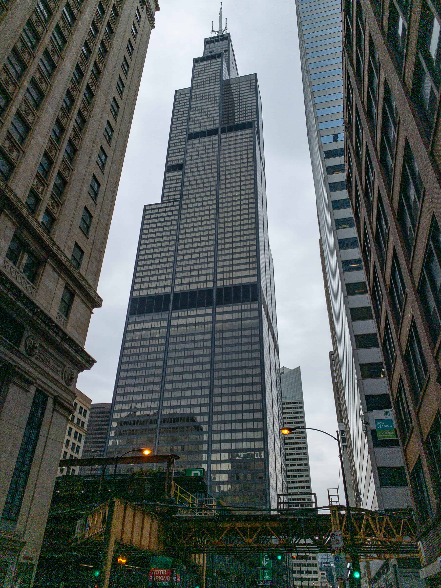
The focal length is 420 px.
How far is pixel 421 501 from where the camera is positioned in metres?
25.8

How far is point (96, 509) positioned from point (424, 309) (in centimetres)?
2015

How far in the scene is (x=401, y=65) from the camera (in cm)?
1959

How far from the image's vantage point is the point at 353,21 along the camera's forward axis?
29.4 meters

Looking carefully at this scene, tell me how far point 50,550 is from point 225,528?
14098mm

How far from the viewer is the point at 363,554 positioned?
115 ft

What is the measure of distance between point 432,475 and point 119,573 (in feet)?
101

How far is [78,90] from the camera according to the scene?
37.8m

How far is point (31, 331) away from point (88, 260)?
10.9 metres

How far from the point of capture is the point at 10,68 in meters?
28.9

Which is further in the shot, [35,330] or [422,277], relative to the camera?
[35,330]

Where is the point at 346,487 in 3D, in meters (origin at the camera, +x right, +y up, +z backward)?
(7.33, -11.25, -24.64)

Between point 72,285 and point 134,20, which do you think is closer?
point 72,285

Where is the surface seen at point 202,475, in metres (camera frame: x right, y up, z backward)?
(-2.25, -22.08, -51.62)

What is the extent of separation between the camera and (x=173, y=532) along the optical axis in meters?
29.4

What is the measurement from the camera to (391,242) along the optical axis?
2455 centimetres

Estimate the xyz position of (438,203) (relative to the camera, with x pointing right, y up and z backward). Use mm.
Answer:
(7614, 3154, -14766)

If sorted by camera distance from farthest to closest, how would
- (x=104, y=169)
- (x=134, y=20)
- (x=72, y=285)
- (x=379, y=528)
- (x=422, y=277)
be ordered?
1. (x=134, y=20)
2. (x=104, y=169)
3. (x=72, y=285)
4. (x=379, y=528)
5. (x=422, y=277)

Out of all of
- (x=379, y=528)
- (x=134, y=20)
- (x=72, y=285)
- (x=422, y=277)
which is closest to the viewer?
(x=422, y=277)

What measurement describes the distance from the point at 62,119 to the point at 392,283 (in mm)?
28561

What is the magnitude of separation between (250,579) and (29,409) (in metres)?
72.9

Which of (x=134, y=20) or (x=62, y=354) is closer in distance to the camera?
(x=62, y=354)

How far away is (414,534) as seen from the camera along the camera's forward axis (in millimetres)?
26859
